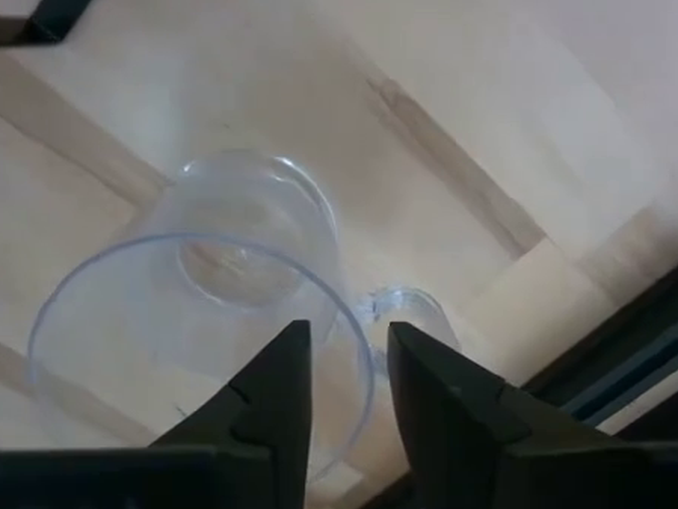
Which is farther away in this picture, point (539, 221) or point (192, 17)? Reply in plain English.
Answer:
Point (539, 221) lies farther out.
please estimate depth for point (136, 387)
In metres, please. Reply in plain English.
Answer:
I'd say 0.204 m.
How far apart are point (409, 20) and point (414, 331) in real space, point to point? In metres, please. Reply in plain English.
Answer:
I get 0.104 m.
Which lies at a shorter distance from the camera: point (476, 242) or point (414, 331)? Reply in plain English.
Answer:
Point (414, 331).
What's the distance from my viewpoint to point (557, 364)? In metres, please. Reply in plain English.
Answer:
Looks like 0.210 m.
